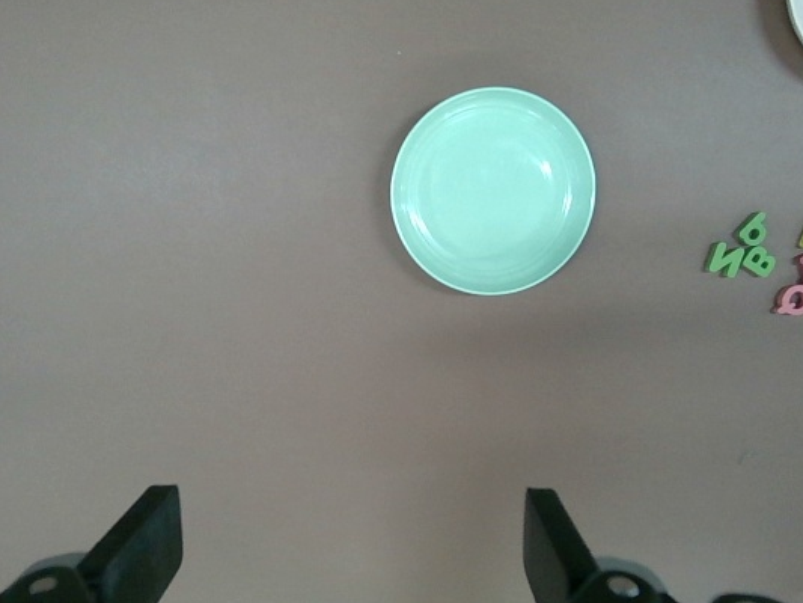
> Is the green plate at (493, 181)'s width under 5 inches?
nope
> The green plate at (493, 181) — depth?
It's about 23.1 inches away.
